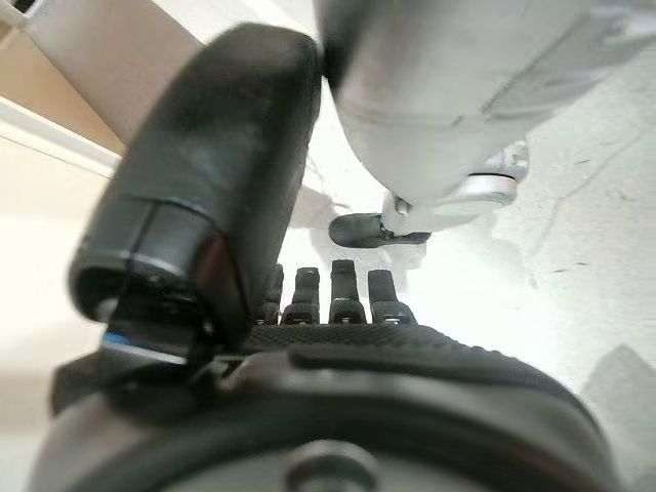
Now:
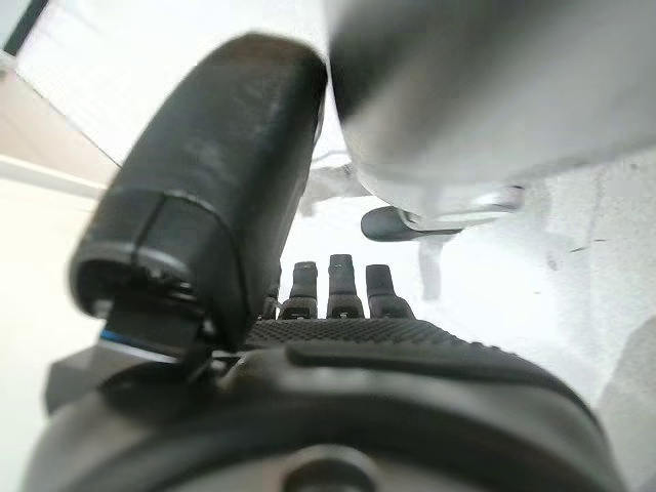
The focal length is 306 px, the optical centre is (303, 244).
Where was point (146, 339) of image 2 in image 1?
on the gripper
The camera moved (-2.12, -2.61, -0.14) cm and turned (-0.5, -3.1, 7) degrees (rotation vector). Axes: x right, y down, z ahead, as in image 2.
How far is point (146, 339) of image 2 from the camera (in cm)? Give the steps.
Same point in image 1: it moves with the camera, so can't triangulate
Depth ≈ 5.4 cm
